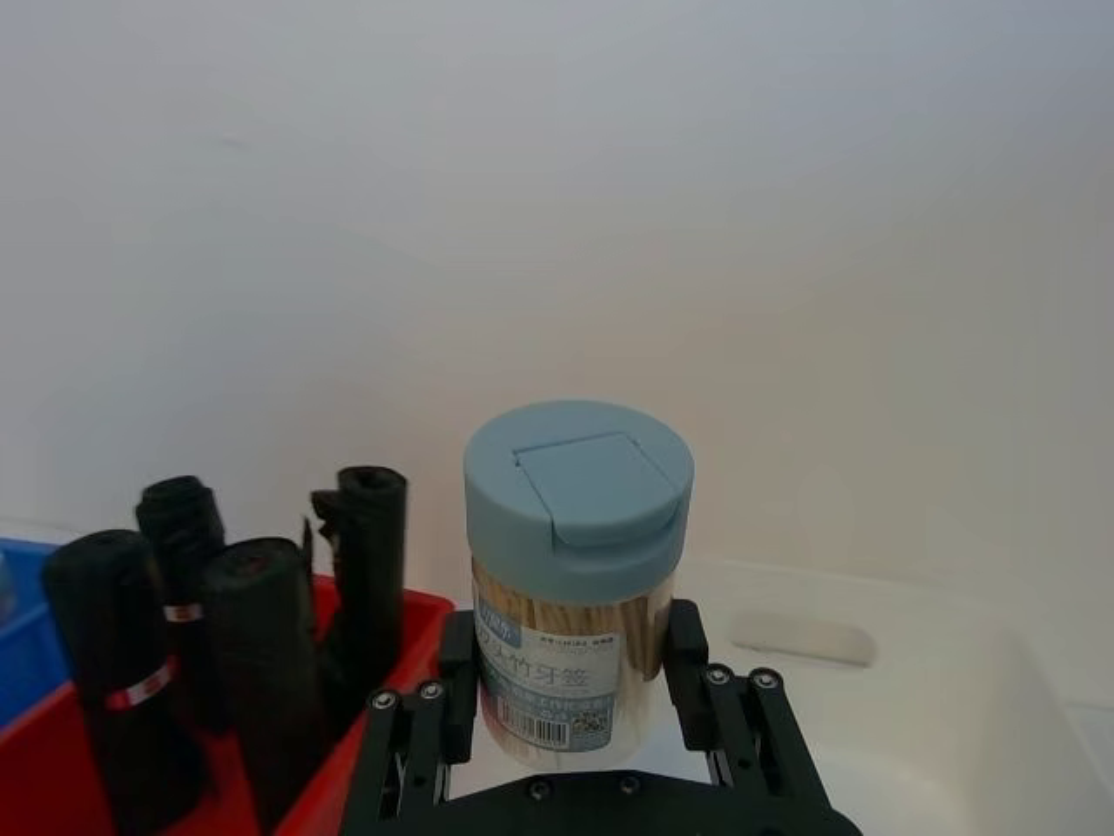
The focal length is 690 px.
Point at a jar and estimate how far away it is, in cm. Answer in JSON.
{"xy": [578, 486], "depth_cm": 12.8}
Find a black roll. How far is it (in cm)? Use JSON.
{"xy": [98, 579], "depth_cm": 30.9}
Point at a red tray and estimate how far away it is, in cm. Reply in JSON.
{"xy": [53, 796], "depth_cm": 35.6}
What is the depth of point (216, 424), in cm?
57.7
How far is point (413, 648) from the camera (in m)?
0.400
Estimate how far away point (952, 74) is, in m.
0.341
